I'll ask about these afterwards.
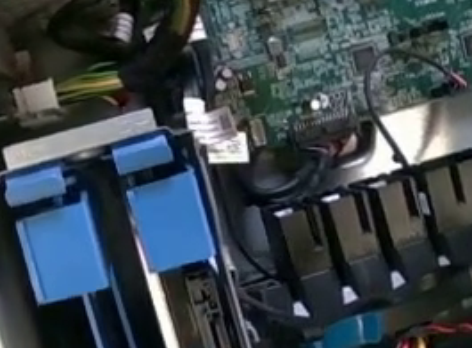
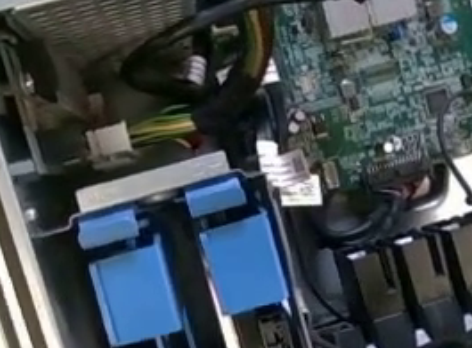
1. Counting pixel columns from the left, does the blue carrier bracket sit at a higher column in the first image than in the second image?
No.
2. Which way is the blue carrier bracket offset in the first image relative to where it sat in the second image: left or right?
Left.
